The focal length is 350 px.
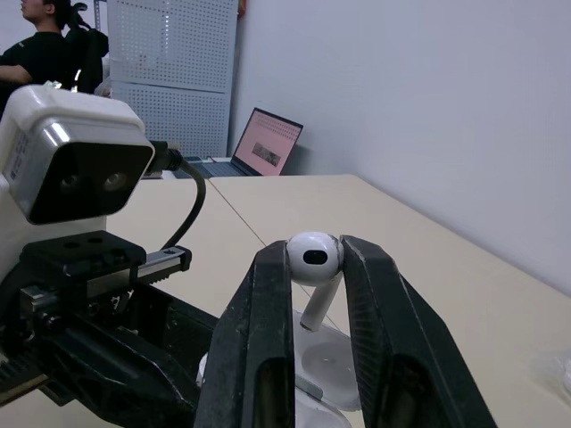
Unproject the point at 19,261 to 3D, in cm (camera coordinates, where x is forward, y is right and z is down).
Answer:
(12.9, -10.0, 1.7)

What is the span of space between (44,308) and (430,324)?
0.383 ft

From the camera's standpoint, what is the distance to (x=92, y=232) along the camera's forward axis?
14.9cm

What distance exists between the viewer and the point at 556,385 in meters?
0.345

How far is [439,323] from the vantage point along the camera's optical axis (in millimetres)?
66

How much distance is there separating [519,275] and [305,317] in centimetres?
57.6

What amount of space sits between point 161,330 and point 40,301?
0.045 meters

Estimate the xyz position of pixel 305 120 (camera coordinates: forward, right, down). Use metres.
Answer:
(1.070, 0.056, -0.290)

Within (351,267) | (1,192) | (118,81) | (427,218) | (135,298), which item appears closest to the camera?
(351,267)

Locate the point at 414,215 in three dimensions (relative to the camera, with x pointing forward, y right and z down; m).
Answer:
(0.724, 0.264, 0.000)

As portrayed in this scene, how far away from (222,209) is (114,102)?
47.5cm

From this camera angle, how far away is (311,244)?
0.310 ft

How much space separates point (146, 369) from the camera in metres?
0.100

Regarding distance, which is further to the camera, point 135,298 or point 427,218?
point 427,218

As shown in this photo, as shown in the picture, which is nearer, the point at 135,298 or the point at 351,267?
the point at 351,267

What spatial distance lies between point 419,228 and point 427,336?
2.109 feet

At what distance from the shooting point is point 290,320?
6.5cm

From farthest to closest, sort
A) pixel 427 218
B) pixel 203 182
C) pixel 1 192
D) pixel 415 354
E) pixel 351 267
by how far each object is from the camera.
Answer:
pixel 427 218, pixel 203 182, pixel 1 192, pixel 351 267, pixel 415 354

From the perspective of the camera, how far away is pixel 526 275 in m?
0.555

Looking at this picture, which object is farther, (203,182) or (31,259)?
(203,182)

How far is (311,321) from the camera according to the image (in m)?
0.110

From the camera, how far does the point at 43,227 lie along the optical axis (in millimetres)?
132

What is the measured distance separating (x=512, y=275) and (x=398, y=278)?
0.586m
